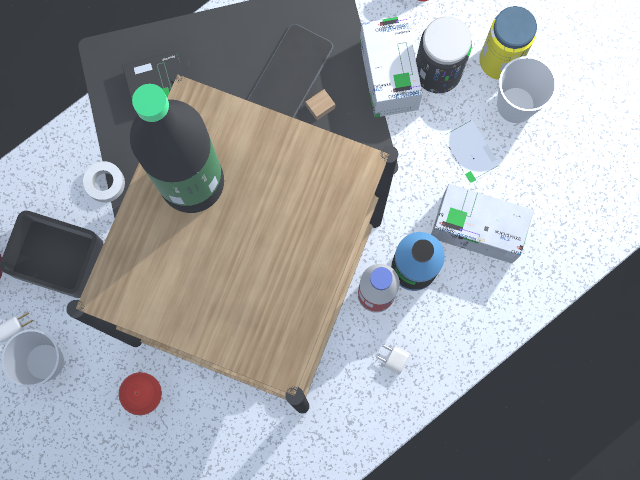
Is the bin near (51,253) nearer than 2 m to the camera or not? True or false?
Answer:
True.
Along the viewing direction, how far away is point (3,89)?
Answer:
I'd say 2.61 m.
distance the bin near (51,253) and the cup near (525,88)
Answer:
The distance is about 0.77 m.
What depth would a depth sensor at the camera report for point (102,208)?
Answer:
1.64 m or so.
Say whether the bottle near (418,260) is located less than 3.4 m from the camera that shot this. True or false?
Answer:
True.
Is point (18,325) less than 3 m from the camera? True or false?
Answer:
True.
